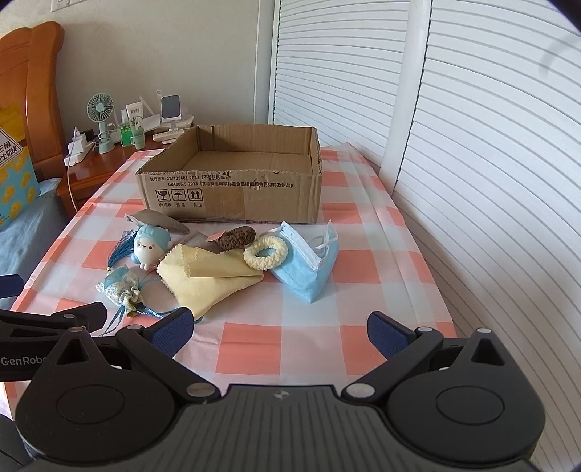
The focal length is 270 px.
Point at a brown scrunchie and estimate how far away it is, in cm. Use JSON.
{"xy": [238, 236], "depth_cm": 29.7}
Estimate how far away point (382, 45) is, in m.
0.43
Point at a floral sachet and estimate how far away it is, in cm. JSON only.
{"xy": [122, 287], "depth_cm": 25.1}
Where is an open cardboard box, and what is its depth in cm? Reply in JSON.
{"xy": [232, 196], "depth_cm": 34.5}
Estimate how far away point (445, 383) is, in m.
0.05
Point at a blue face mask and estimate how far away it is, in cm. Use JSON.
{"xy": [309, 265], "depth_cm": 26.0}
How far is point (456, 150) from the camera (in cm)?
34.4
